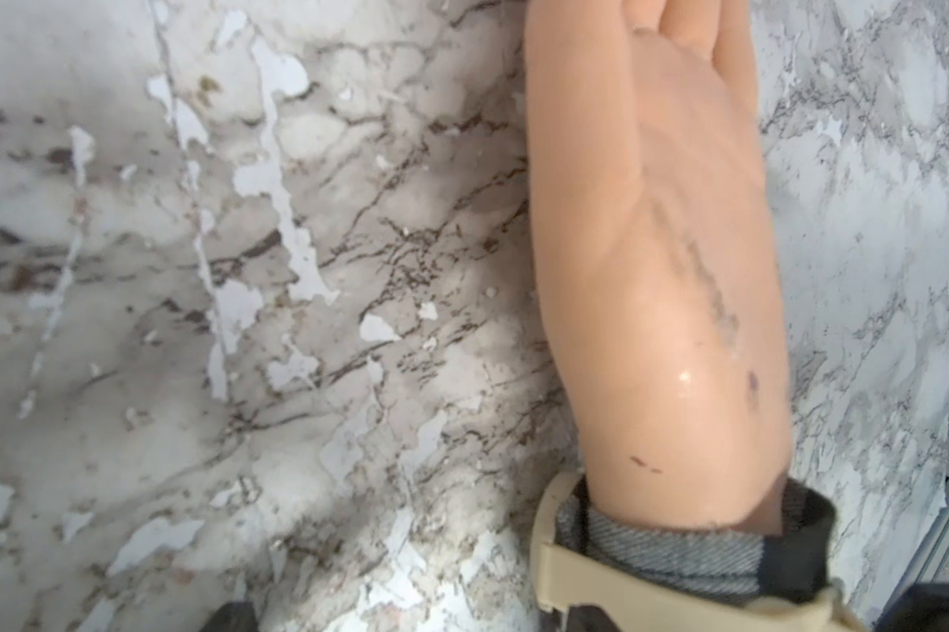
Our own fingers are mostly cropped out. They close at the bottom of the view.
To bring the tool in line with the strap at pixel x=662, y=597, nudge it right.
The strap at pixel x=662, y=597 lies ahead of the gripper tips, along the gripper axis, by 12mm.
